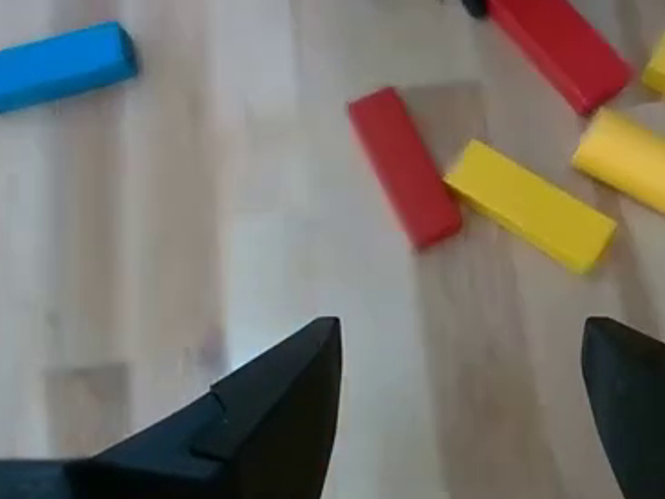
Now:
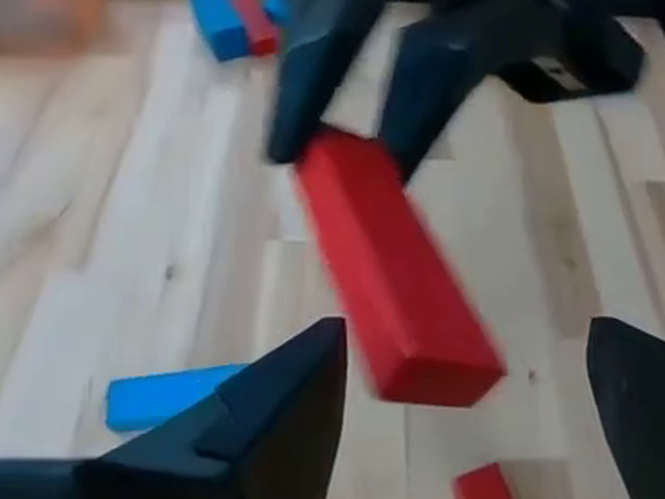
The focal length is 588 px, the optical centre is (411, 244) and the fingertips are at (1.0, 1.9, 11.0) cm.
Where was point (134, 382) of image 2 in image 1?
out of view
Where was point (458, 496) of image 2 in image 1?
[351, 121]
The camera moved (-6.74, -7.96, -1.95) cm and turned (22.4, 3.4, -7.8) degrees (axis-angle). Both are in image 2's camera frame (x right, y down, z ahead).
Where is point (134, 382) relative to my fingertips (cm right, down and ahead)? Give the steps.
Same point in image 1: out of view, so can't triangulate
Estimated depth ≈ 30.8 cm
Right of the camera = (x - centre x) · depth / focal length = (134 - 411) · 30.8 / 588 = -14.5 cm
Down from the camera = (y - centre y) · depth / focal length = (382 - 244) · 30.8 / 588 = 7.2 cm
Offset = (right, down, depth) - fingertips = (-14.5, 7.2, 30.8) - (1.0, 1.9, 11.0) = (-15.5, 5.3, 19.8) cm
Between the fingers? no
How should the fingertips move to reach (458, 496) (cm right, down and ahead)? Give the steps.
Same point in image 1: (351, 121)
Lens distortion: small
With the camera's turn undone = (351, 121) rotated by (-22.4, -3.4, 7.8) degrees = (317, 344)
Disparity in y = 344 - 496 = -152 px
Pixels from centre = 344 - 244 = 100 px
Depth = (focal length · move down - pixels from centre · move ahead) / disparity = (588 · (-7.96) - 100 · (-1.95)) / (-152) = (-4680.48 - (-195)) / (-152) = -4485.48 / (-152) = 29.5 cm
Right of the camera = (x - centre x) · depth / focal length = (458 - 411) · 29.5 / 588 = 2.4 cm
Down from the camera = (y - centre y) · depth / focal length = (496 - 244) · 29.5 / 588 = 12.6 cm
Offset = (right, down, depth) - fingertips = (2.4, 12.6, 29.5) - (1.0, 1.9, 11.0) = (1.4, 10.7, 18.5) cm
Between the fingers? no
